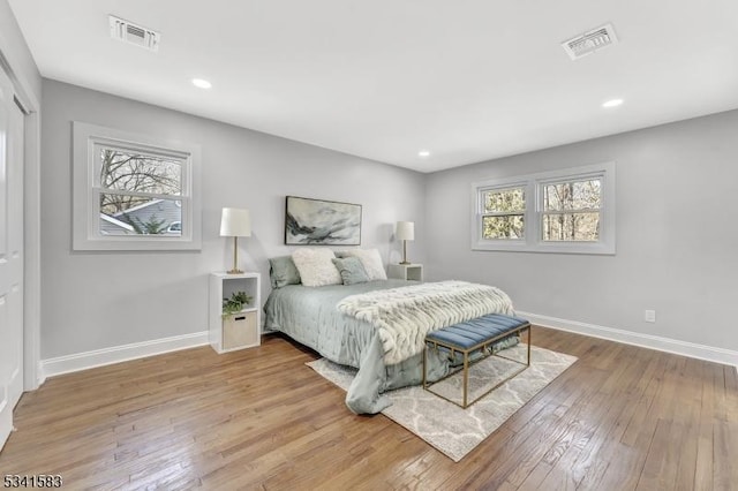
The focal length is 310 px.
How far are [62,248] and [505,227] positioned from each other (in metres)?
5.06

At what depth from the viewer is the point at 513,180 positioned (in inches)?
177

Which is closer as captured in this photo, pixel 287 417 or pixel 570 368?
pixel 287 417

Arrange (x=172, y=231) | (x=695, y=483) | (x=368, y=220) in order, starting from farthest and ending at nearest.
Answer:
(x=368, y=220), (x=172, y=231), (x=695, y=483)

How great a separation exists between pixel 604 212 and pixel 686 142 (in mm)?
954

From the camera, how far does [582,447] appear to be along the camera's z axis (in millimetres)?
1756

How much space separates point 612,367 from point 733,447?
3.66ft

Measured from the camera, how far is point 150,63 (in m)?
2.30

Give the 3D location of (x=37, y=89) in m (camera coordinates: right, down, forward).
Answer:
(-2.51, -1.19, 2.36)

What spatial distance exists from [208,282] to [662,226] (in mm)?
4895

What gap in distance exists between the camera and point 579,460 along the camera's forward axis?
165cm

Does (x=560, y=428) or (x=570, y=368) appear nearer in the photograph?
(x=560, y=428)

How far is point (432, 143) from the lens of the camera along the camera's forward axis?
403 centimetres

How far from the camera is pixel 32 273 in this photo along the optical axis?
2266 mm

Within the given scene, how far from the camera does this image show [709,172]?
121 inches

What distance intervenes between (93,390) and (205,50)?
102 inches

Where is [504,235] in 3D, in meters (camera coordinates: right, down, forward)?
(2.04, -0.15, 4.67)

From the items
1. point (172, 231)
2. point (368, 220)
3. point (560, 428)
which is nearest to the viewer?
point (560, 428)

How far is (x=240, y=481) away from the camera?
148 centimetres

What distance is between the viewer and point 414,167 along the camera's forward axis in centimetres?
532

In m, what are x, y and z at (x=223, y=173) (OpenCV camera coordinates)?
(-1.60, -0.79, 3.41)

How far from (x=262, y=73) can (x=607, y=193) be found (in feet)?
12.9
